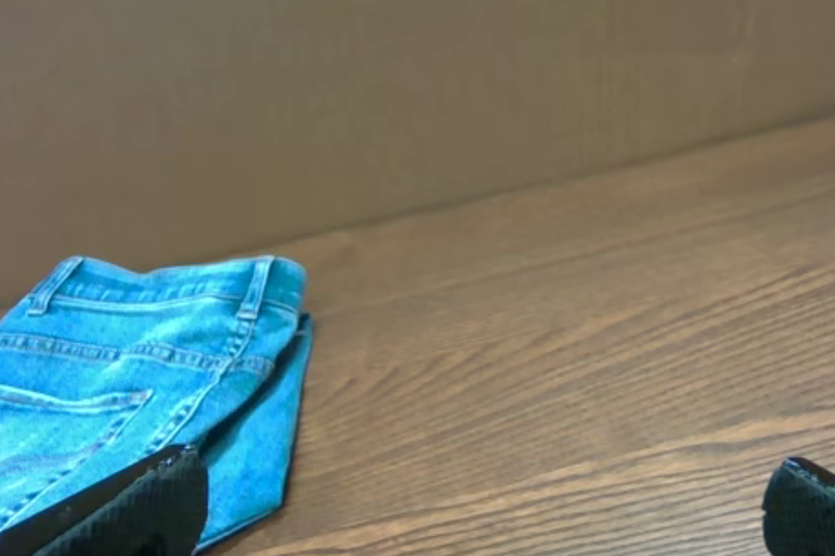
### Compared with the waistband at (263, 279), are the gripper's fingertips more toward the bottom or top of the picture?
Bottom

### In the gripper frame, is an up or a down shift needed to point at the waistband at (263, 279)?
Down

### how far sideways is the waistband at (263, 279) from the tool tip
Left: 0.157 m

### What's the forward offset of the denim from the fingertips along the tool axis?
0.239 m

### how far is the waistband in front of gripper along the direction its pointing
0.292 m

